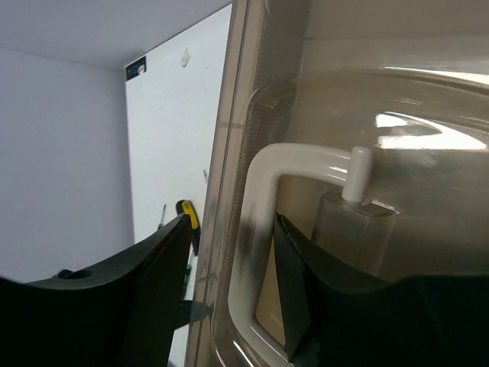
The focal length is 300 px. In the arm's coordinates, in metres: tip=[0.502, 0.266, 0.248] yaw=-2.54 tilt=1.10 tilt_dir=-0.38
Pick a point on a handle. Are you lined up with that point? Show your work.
Handle: at (250, 263)
Going straight down, the gripper lands at: (402, 197)
Offset right in the picture ≈ 0.006 m, ignoring height (the point only appears left of the landing spot because of the viewpoint)
Offset up in the picture ≈ -0.021 m
Picture right, in the arm's axes = (cos(yaw), sin(yaw)) = (cos(-2.54), sin(-2.54)) = (-0.824, -0.566)
Picture up, in the arm's axes = (-sin(yaw), cos(yaw)) = (0.566, -0.824)
Move = offset right × picture right + offset up × picture up = 0.006 × (-0.824, -0.566) + (-0.021) × (0.566, -0.824) = (-0.017, 0.014) m
New position = tip + move = (0.502, 0.266) + (-0.017, 0.014) = (0.485, 0.280) m
Distance to move = √((-0.017)² + 0.014²) = 0.022 m
Lined up (within 0.02 m)? 0.022 ≥ 0.02, so no
